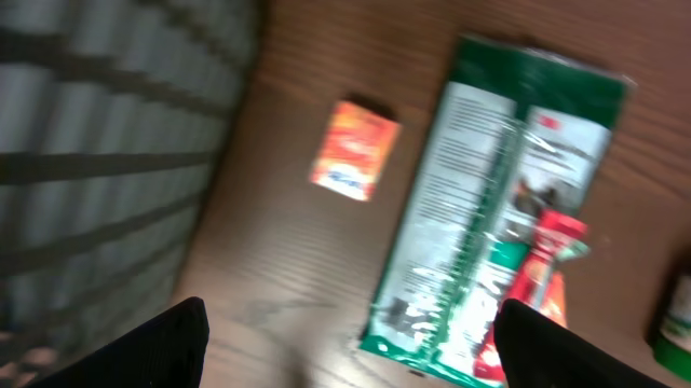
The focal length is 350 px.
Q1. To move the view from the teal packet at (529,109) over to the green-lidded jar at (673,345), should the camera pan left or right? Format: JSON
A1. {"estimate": "right"}

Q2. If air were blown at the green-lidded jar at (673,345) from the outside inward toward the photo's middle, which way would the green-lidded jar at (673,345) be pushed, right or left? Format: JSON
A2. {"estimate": "left"}

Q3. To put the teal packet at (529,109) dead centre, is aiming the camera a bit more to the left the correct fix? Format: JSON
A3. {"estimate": "no"}

